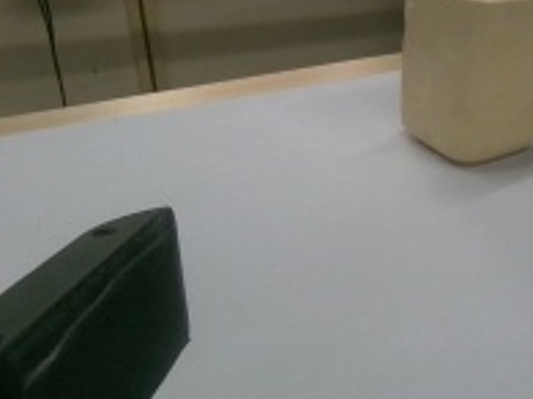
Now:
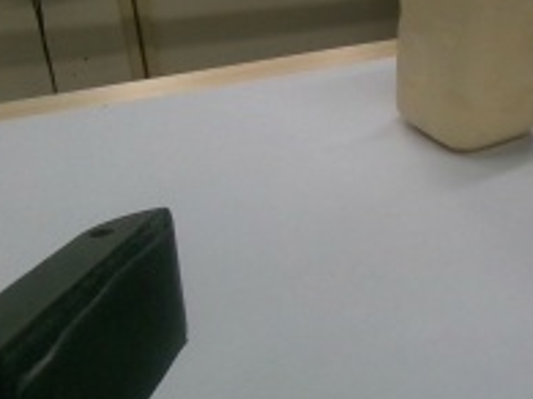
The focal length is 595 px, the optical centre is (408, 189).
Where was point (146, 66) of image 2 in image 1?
[154, 80]
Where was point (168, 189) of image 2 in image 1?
[173, 200]
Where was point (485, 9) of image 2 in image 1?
[487, 25]
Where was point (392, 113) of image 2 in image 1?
[397, 126]
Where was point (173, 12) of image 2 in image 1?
[181, 25]
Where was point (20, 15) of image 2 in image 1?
[31, 28]
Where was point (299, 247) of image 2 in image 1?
[304, 258]
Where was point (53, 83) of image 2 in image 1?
[62, 96]
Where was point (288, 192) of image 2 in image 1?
[293, 204]
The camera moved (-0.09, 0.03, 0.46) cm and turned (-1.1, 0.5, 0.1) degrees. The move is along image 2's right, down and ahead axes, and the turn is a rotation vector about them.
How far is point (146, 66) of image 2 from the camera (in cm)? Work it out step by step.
Same point in image 1: (154, 80)
Lens distortion: small
Without the rotation = (154, 80) rotated by (1.1, -0.5, -0.1) degrees = (147, 68)
Parallax in y = 68 - 66 = 2 px, too small to triangulate
Depth ≈ 150.1 cm
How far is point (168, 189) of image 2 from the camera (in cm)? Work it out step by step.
Same point in image 1: (173, 200)
Lens distortion: small
Without the rotation = (173, 200) rotated by (1.1, -0.5, -0.1) degrees = (167, 189)
Parallax in x = 167 - 168 = -1 px, too small to triangulate
Depth ≈ 33.4 cm
